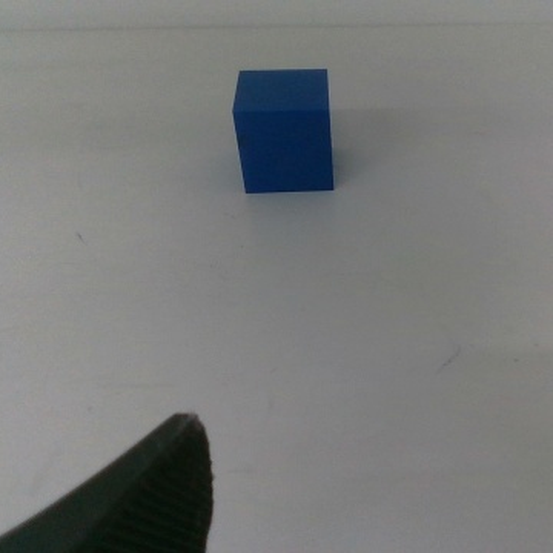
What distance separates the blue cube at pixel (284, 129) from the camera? 14.5 in
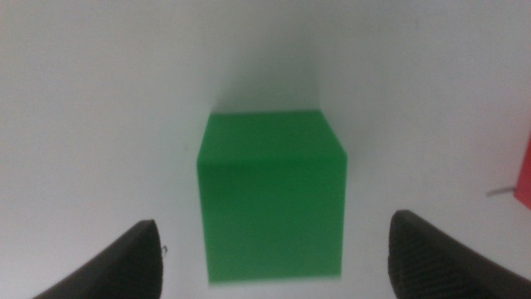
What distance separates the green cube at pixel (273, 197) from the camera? 4.6 in
